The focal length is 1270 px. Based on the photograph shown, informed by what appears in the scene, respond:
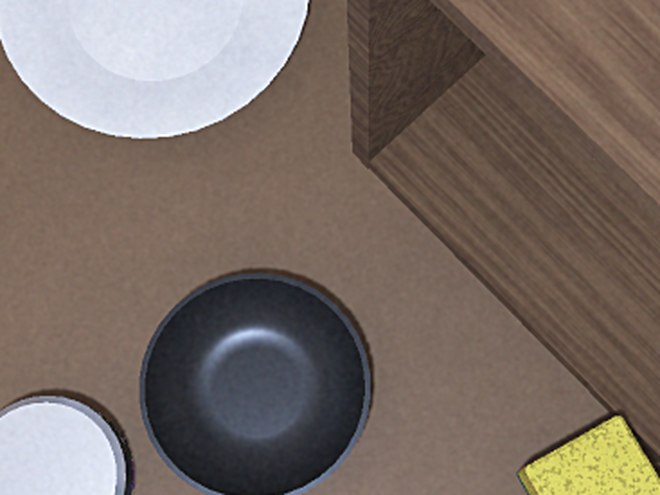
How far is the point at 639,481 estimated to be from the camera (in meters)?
0.631

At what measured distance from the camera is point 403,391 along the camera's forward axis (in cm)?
68.5

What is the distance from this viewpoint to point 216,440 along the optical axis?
2.222 feet

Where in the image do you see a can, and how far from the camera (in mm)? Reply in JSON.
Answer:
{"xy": [49, 479], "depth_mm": 645}

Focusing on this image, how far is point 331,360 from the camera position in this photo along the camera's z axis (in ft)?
2.232

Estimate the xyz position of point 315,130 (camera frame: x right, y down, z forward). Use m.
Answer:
(-0.008, -0.066, 0.720)

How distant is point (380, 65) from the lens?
57.5cm

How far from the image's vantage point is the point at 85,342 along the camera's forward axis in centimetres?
69.6

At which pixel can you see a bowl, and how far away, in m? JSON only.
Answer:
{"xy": [254, 387], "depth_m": 0.684}

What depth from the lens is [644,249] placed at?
68.6 cm

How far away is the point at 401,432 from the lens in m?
0.680
